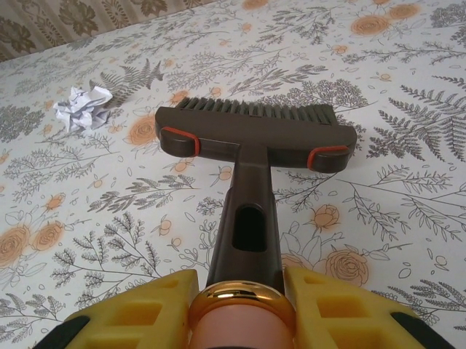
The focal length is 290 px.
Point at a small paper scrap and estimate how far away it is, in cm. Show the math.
Position in the image: (80, 113)
Opposite edges: (81, 90), (86, 128)
Span in pixels = √((86 - 81)² + (128 - 90)²) = 38 px
Real span ≈ 4.4 cm
Distance from the camera = focal length × real span / span in pixels = 290 × 4.4 / 38 = 33.6 cm
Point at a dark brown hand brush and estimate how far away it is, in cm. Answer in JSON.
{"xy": [259, 136], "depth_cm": 17.9}
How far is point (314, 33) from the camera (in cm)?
34.1
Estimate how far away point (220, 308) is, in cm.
7.2
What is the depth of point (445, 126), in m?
0.227
